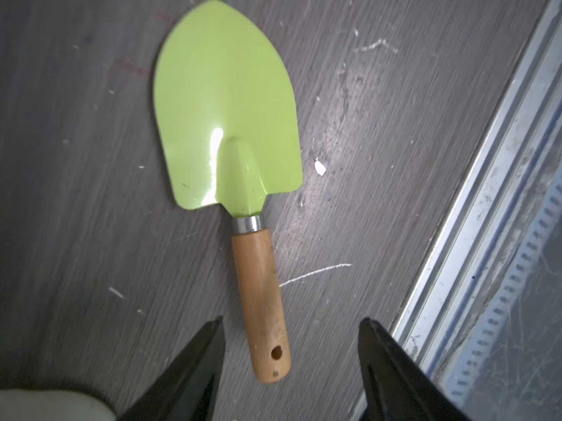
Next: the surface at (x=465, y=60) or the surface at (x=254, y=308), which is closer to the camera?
the surface at (x=254, y=308)

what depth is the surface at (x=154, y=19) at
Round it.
roughly 11 cm

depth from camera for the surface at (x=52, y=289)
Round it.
roughly 13 cm

